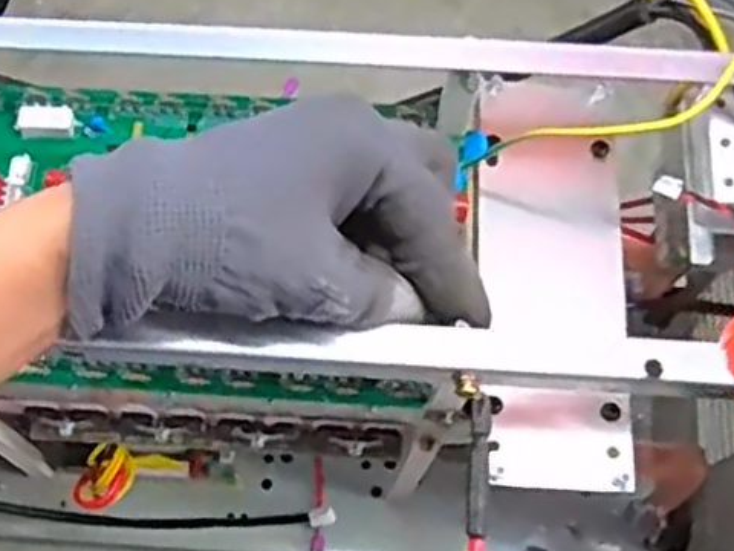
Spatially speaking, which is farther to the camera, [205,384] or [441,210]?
[205,384]

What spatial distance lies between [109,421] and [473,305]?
0.214m

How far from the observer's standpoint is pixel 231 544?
1.967 feet

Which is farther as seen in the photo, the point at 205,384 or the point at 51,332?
the point at 205,384

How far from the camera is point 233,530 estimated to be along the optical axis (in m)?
0.601

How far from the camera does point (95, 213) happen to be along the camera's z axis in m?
0.287

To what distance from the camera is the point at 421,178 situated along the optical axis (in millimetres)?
328

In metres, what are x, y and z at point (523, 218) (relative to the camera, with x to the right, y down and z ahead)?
(0.067, -0.025, 0.444)

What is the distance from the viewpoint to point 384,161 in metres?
0.319

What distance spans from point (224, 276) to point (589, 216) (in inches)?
7.92

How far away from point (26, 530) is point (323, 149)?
0.394 m

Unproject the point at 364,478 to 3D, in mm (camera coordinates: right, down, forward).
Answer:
(-2, 124, 612)

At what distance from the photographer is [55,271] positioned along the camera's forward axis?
29.0 cm

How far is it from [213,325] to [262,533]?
29.6 centimetres

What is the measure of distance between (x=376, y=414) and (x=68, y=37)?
217mm

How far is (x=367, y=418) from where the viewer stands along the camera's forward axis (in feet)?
1.545

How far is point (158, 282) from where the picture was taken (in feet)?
0.990

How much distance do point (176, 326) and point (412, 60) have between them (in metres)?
0.134

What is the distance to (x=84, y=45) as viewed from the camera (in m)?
0.379

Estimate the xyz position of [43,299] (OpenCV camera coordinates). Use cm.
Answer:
(-9.7, 0.7, 29.3)
